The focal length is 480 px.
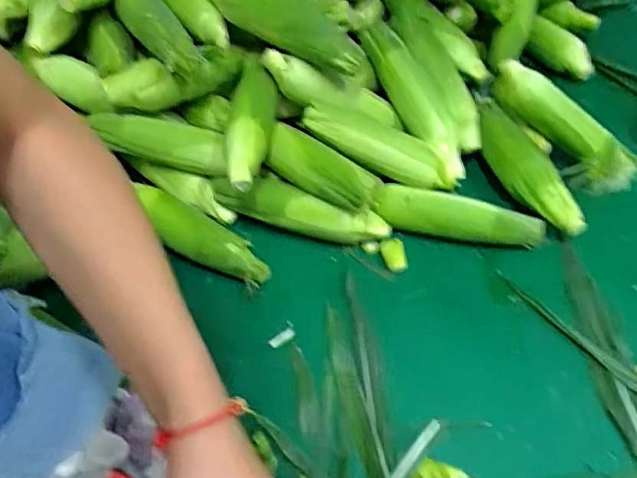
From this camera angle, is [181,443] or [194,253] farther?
[194,253]

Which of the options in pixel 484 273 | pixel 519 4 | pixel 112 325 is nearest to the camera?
pixel 112 325

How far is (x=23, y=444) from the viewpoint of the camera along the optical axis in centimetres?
28.5

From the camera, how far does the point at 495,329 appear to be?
1.809ft

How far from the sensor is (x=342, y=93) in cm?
59.5

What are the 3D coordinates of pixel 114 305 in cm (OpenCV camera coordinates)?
(-11.7, 3.8, 27.7)

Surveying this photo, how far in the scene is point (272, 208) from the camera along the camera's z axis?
0.607m

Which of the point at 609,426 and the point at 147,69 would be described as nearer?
the point at 609,426

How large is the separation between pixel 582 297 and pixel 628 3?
69.1 centimetres

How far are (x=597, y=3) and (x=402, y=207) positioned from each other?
660mm

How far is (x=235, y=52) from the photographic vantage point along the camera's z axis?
61.5 centimetres

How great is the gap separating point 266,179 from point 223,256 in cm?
11.9

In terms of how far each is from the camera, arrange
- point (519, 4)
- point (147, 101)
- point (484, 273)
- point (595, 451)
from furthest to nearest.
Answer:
1. point (519, 4)
2. point (147, 101)
3. point (484, 273)
4. point (595, 451)

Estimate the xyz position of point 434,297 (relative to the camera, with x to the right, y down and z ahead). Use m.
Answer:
(0.138, 0.069, 0.575)

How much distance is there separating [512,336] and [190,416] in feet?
1.336

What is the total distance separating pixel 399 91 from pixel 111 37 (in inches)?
16.62

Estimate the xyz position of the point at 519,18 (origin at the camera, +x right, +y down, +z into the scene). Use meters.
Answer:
(0.292, -0.321, 0.701)

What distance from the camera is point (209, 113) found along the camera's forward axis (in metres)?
0.621

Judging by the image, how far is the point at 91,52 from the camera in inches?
25.04

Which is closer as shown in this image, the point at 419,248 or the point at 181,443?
the point at 181,443

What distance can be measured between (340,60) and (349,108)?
0.062 metres

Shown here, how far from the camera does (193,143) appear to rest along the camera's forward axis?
0.605 metres

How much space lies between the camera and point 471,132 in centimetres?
64.9
